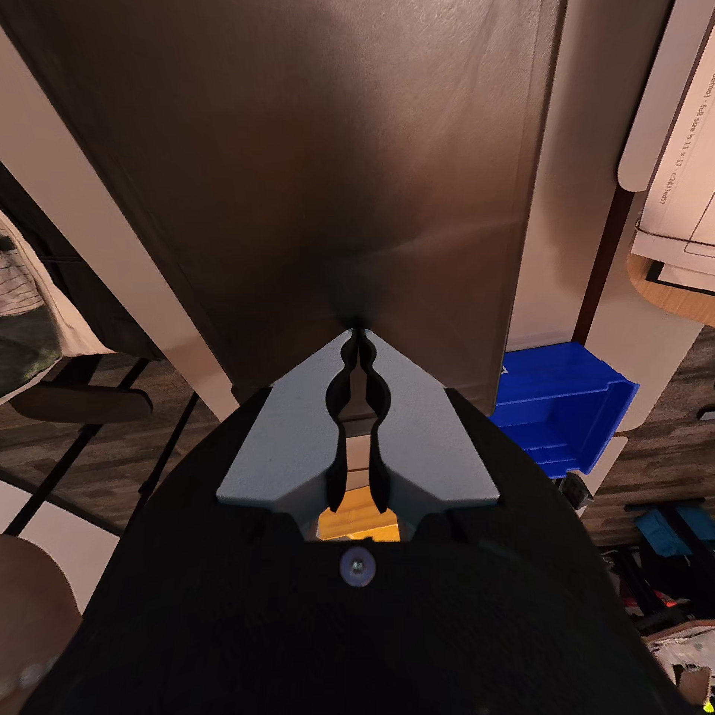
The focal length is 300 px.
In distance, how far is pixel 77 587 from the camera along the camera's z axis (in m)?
2.20

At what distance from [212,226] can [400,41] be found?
0.09m

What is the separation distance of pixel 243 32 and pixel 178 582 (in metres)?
0.14

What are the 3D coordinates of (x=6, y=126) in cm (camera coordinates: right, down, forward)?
(-31.1, -20.5, 26.6)

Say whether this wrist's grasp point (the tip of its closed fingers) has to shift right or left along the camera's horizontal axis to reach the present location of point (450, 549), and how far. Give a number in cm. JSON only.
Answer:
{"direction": "right", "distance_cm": 1.6}

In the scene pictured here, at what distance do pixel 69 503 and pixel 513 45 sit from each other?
3377 mm

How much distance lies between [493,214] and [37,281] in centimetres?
55.9

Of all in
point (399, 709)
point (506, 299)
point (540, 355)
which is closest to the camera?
point (399, 709)

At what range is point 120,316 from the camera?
1.478 feet

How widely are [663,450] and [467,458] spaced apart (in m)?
2.67

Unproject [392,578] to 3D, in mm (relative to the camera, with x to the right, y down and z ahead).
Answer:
(6, 36, 48)

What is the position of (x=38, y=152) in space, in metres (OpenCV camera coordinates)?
(-0.296, -0.190, 0.278)

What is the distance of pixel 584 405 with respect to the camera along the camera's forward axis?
445mm

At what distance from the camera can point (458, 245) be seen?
0.423 ft

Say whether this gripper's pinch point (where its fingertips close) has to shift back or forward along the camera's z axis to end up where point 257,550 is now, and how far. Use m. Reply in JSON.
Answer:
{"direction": "back", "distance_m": 0.101}

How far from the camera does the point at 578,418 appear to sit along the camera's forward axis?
0.47 meters

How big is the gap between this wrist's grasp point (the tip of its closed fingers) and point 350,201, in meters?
0.06

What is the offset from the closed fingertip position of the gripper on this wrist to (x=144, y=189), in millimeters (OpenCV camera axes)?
(-80, -49, -40)

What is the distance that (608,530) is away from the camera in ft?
8.92

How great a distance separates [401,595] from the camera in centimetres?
4.6

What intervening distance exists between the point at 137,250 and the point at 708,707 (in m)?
4.79

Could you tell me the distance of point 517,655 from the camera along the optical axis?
0.04 m

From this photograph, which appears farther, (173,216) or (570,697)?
(173,216)

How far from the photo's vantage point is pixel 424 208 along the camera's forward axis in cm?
11.9

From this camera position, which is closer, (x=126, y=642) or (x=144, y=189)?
(x=126, y=642)

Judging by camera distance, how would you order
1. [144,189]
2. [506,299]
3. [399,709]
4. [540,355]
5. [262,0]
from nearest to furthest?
[399,709] < [262,0] < [144,189] < [506,299] < [540,355]

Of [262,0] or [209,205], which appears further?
[209,205]
